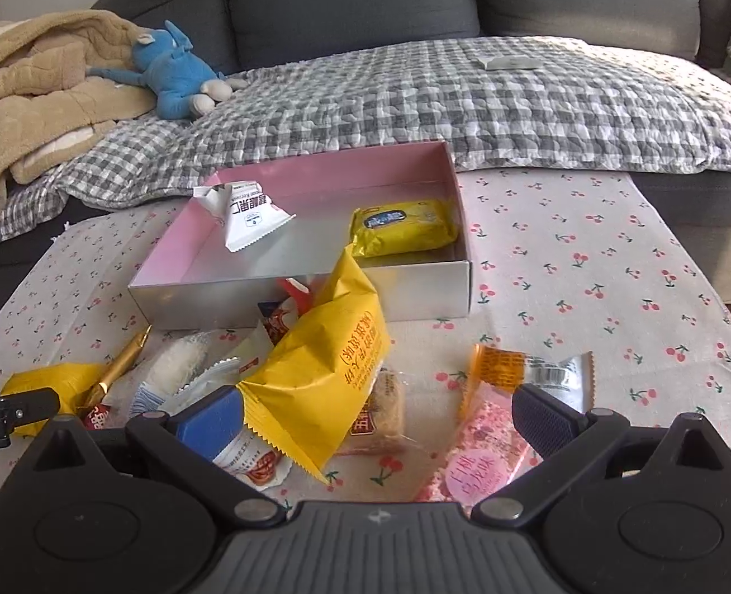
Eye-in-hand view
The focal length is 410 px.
Operator: camera to point (425, 70) distance pls
Robot: approx. 20.4 in
Operator: Are the camera and the small yellow packet at (404, 234) separated by more than 20 in?
Robot: nope
Operator: How much is the distance from the pink packet at (479, 442) to the white packet at (247, 215)?
Robot: approx. 10.9 in
